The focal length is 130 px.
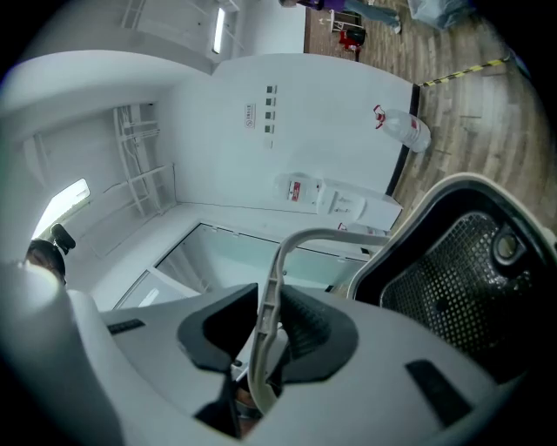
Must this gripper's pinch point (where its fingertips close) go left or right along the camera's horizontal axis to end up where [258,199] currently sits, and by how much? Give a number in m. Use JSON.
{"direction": "left", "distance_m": 0.208}

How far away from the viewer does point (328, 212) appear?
1.173m

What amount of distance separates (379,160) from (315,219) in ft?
3.023

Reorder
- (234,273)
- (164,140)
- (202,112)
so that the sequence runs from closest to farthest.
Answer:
(202,112) < (164,140) < (234,273)

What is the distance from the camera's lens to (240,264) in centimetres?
210.3

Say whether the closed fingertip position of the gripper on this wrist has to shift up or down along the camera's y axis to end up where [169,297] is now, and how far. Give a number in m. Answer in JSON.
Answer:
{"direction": "down", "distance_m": 0.555}

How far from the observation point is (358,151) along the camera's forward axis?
40.16 inches

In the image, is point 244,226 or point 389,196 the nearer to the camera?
point 389,196

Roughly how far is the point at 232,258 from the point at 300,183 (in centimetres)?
155.9

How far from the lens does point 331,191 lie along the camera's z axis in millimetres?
1052

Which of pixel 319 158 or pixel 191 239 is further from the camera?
pixel 191 239

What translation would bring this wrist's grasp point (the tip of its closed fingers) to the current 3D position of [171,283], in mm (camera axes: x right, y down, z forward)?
(-870, 462, 766)

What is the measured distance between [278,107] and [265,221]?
49.37 inches

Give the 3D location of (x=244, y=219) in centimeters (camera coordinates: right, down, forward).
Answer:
(-42.3, -2.8, 168.6)

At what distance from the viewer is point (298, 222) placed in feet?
5.166

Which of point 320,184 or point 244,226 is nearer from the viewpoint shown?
point 320,184

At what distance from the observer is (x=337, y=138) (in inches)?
39.73

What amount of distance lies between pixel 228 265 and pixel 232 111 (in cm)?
223.5

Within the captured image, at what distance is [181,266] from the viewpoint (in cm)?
190.2

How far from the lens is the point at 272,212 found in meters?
1.624

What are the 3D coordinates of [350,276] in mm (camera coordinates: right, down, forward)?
(1013, 749, 1597)

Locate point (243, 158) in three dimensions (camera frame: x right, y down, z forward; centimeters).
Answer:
(-36.1, -69.3, 132.2)

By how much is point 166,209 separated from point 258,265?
175.2cm

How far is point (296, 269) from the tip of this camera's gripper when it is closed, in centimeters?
180.2

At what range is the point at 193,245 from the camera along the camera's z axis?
193.5 centimetres

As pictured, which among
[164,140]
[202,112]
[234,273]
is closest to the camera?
[202,112]

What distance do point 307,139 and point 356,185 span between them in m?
0.671
